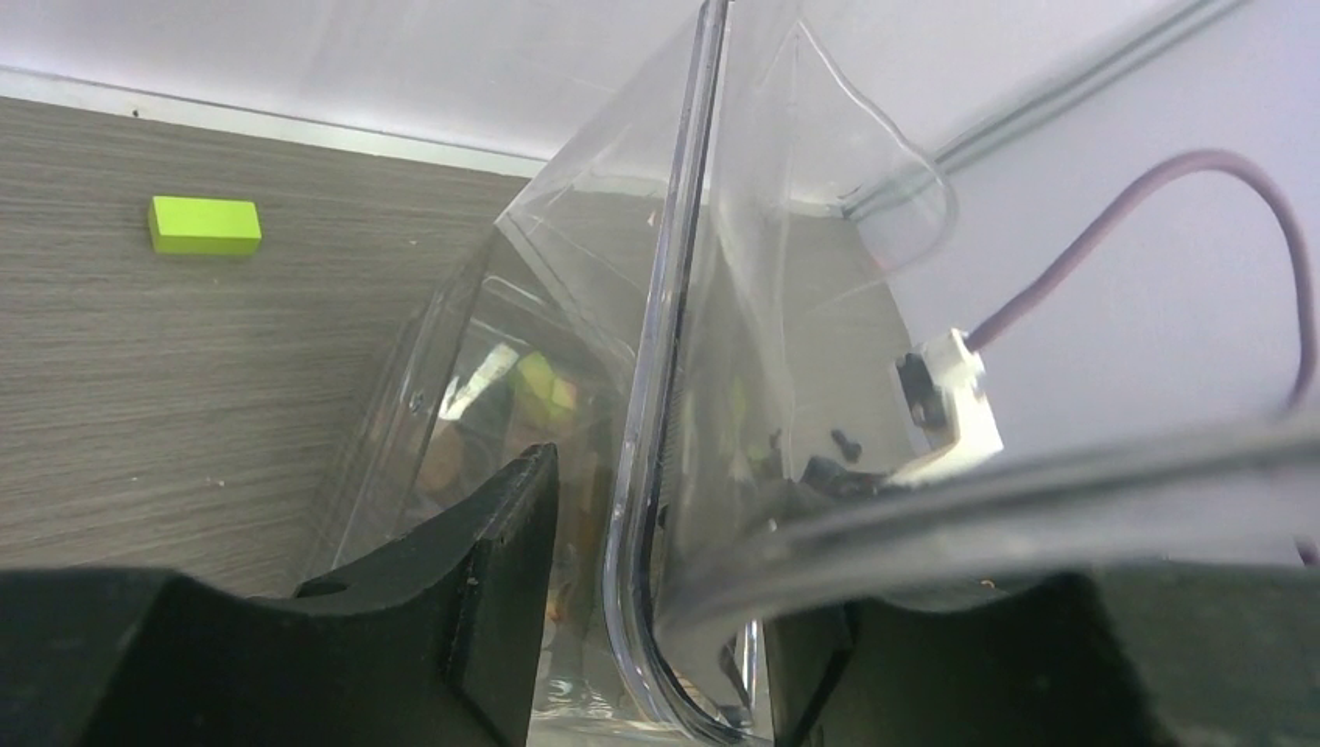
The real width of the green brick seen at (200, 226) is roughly 31 mm.
